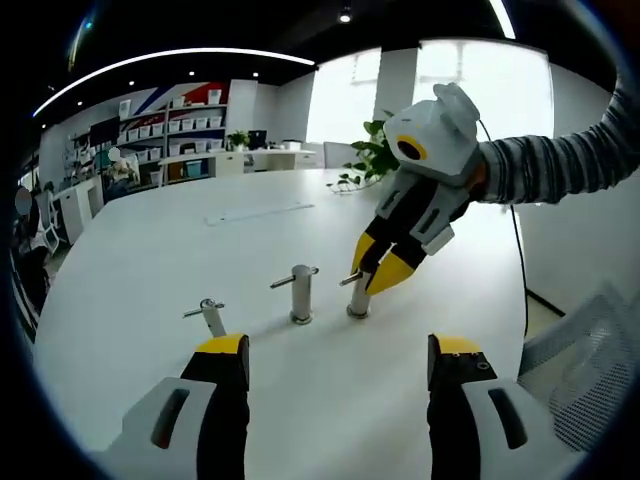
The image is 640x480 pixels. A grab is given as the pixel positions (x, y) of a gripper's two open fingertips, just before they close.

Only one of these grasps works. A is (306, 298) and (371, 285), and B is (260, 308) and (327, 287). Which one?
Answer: B

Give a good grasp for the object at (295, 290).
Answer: [[283, 291], [312, 304]]

